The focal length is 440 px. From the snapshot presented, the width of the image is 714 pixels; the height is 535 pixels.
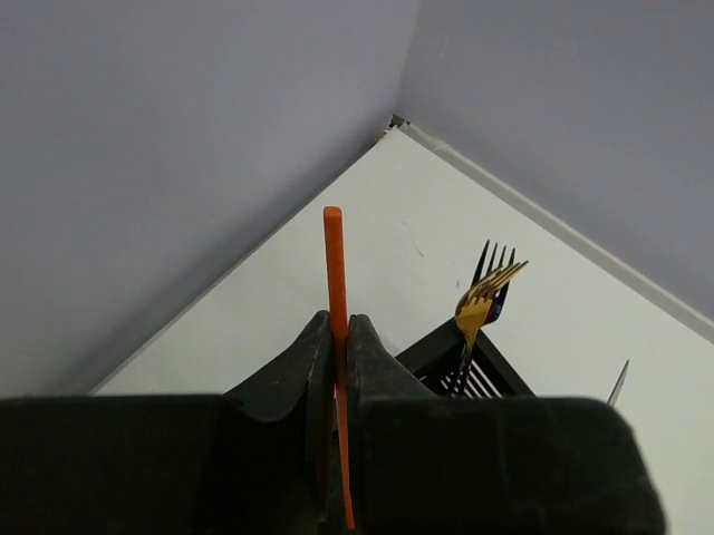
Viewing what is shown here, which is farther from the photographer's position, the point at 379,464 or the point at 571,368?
the point at 571,368

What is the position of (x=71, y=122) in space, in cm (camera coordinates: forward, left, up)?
(22.9, 15.3, 8.1)

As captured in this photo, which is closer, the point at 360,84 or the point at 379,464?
the point at 379,464

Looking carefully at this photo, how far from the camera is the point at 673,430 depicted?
0.418 metres

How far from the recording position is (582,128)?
442mm

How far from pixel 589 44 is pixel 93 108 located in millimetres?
397

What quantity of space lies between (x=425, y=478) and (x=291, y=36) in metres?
0.356

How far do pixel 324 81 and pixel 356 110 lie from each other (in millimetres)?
96

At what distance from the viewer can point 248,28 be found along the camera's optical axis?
28.7cm

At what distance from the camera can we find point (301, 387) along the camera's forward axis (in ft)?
0.272

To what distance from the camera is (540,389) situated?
41.8 centimetres

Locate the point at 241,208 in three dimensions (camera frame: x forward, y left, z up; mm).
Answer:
(422, 115, 63)

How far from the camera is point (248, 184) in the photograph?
40.6 cm

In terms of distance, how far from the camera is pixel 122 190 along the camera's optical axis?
0.287m

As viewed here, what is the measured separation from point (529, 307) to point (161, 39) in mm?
400

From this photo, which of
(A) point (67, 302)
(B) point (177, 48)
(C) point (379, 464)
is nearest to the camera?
(C) point (379, 464)

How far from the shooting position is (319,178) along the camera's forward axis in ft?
1.699
